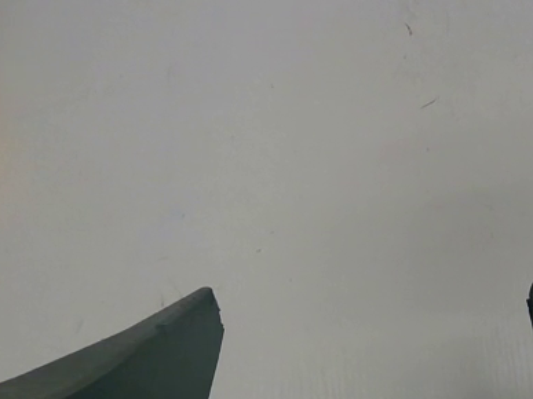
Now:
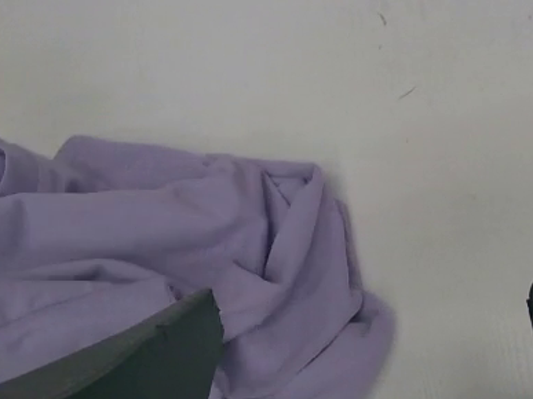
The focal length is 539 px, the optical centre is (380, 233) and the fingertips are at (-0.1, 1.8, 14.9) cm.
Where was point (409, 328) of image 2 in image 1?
[416, 330]
